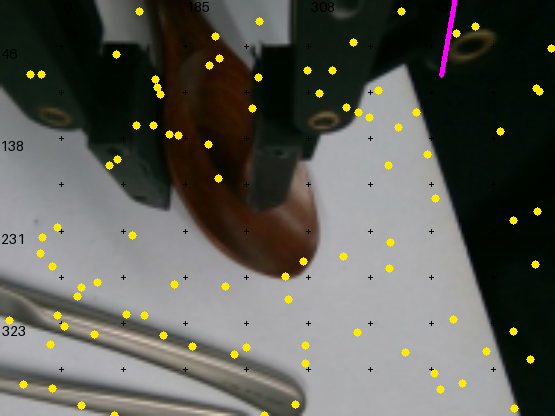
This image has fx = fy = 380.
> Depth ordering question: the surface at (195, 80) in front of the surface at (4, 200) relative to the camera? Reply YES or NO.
YES.
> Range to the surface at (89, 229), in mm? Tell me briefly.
Maybe 114 mm.
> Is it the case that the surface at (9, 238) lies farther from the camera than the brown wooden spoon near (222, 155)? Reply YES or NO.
YES.
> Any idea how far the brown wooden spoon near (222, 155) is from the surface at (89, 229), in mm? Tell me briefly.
Straight line: 55 mm.
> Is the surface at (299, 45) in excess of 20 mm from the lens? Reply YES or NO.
YES.
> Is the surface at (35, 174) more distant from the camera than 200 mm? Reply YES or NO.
NO.
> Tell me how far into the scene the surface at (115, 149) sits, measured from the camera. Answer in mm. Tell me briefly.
About 71 mm.
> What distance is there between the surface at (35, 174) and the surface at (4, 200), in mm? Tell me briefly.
Roughly 13 mm.
